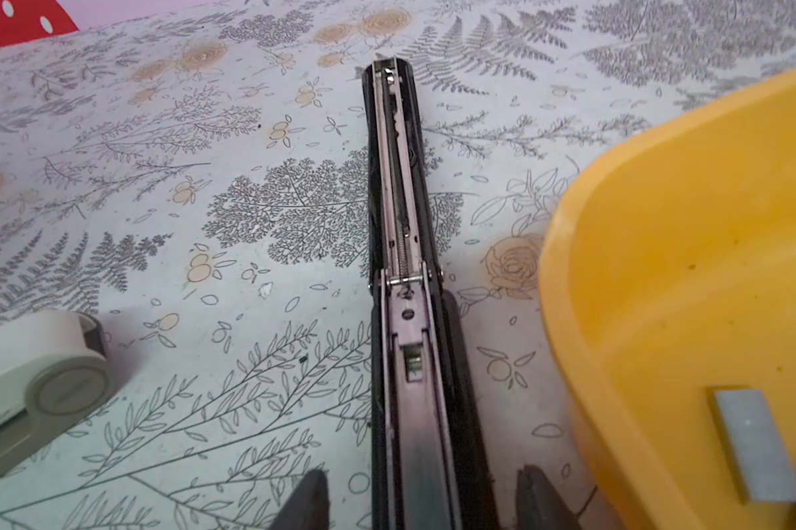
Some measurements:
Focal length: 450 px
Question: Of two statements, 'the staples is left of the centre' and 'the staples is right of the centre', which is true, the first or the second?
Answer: the second

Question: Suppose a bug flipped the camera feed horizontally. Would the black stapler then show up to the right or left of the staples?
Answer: right

